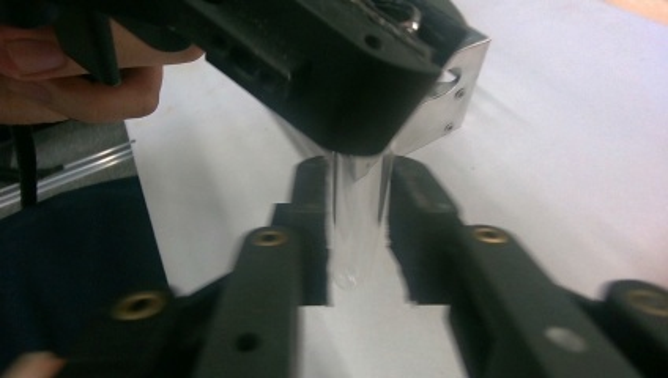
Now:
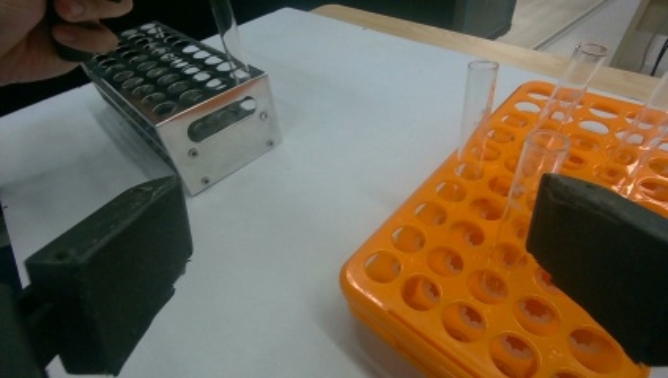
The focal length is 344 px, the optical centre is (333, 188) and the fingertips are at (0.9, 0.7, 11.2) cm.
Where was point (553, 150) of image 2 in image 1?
out of view
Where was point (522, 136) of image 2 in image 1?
out of view
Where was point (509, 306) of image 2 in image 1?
out of view
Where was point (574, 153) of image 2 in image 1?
out of view
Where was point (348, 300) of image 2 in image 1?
out of view
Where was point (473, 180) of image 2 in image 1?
out of view
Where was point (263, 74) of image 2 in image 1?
[485, 41]
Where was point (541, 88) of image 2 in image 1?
out of view
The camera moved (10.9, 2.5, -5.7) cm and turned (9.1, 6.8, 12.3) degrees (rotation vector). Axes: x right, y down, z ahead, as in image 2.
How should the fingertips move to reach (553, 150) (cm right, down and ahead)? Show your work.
In image 1: out of view, so can't triangulate
Depth by eye ~ 12.7 cm
Right of the camera = (x - centre x) * depth / focal length = (553 - 333) * 12.7 / 344 = 8.1 cm
Down from the camera = (y - centre y) * depth / focal length = (150 - 188) * 12.7 / 344 = -1.4 cm
From the fingertips = (right, down, depth) - fingertips = (8.1, -1.4, 12.7) - (0.9, 0.7, 11.2) = (7.2, -2.1, 1.5) cm
Would the fingertips close on that exact spot? no
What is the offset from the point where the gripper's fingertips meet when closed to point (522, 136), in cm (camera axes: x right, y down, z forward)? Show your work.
In image 1: out of view, so can't triangulate
Depth by eye ~ 23.3 cm
Right of the camera = (x - centre x) * depth / focal length = (522 - 333) * 23.3 / 344 = 12.8 cm
Down from the camera = (y - centre y) * depth / focal length = (136 - 188) * 23.3 / 344 = -3.5 cm
From the fingertips = (right, down, depth) - fingertips = (12.8, -3.5, 23.3) - (0.9, 0.7, 11.2) = (11.9, -4.2, 12.1) cm
Would the fingertips close on that exact spot? no
